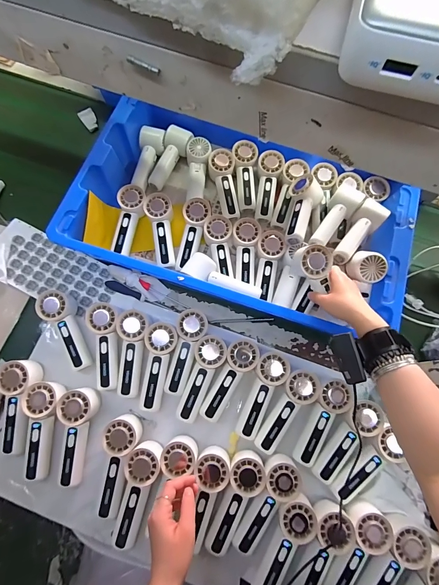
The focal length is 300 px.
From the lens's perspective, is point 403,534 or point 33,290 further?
point 33,290

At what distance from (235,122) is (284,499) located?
54.2cm

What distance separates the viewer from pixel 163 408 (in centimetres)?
55.4

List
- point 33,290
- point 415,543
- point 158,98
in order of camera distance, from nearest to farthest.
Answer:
point 158,98, point 415,543, point 33,290

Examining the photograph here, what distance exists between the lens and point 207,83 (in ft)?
0.591

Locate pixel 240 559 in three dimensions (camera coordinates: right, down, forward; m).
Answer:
(0.035, 0.441, 0.500)

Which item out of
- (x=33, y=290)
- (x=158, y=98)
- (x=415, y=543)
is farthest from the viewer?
(x=33, y=290)

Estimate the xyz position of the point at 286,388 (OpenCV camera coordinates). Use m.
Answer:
(0.119, 0.170, 0.535)

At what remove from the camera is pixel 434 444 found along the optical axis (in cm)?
34.2

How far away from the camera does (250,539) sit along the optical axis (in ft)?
1.614

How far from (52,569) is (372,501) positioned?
52.47 inches

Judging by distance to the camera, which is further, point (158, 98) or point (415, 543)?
point (415, 543)

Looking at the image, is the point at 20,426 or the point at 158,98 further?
the point at 20,426

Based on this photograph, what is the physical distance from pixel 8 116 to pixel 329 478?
123.4 cm

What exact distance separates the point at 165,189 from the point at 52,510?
26.50 inches

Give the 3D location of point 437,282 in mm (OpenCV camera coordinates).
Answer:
(478, -22, 665)

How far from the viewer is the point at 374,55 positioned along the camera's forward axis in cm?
12.1

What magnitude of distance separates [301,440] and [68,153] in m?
0.875

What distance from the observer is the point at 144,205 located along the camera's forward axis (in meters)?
0.644

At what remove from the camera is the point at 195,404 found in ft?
1.787

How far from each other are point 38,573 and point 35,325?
1.340m

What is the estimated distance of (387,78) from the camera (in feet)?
0.414

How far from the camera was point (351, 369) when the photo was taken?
427 millimetres
